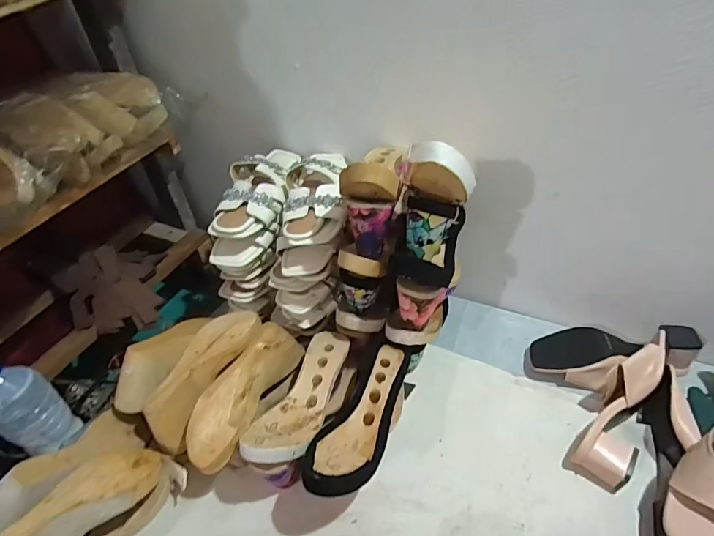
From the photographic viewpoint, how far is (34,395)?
64.3 centimetres

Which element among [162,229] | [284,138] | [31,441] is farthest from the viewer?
[162,229]

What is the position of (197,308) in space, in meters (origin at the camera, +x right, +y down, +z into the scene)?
(-0.397, 0.101, 1.085)

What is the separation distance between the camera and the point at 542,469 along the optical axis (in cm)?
59.5

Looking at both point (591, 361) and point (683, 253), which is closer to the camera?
point (683, 253)

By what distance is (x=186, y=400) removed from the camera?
61.7 cm

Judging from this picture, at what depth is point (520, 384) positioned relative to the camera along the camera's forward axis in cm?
69.9

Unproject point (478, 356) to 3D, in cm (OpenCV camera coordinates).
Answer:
(21.3, 15.4, 76.0)

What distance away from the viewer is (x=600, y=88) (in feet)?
1.837

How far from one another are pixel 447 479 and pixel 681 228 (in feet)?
1.541

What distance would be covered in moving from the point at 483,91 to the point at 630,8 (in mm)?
189

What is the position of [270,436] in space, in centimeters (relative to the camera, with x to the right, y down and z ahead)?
(-10.9, 21.1, 54.7)

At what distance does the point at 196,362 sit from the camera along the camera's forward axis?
63.3 cm

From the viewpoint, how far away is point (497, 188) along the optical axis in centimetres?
68.4

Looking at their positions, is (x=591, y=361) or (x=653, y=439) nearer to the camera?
(x=653, y=439)

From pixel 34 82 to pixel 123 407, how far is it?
0.663 meters

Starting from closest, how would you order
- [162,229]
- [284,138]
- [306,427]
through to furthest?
[306,427] < [284,138] < [162,229]

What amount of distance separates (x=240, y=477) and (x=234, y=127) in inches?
24.19

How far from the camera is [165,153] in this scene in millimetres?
898

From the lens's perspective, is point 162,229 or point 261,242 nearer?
point 261,242

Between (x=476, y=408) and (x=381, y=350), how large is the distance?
0.584 ft

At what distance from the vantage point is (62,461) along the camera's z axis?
0.541 m

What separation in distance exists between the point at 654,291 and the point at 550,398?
0.229m
